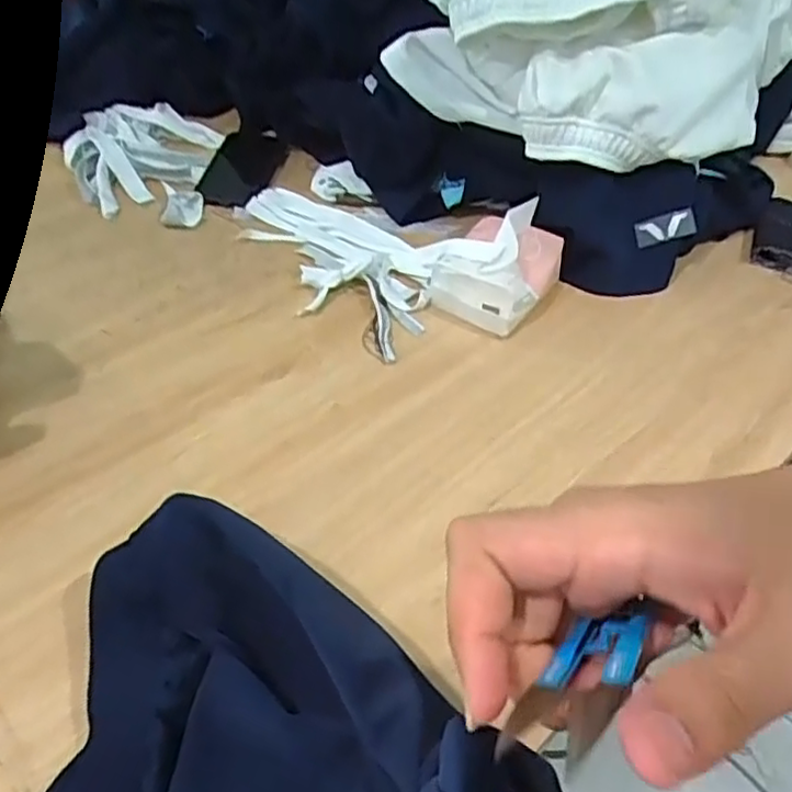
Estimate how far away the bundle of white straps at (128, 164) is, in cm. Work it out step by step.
Edge pixels: (62, 143), (221, 143)
True span ≈ 19.1 cm
Apparent span = 221 − 62 = 159 px
Focal length ≈ 730 px
Depth = focal length × true span / apparent span = 730 × 19.1 / 159 = 87.7 cm
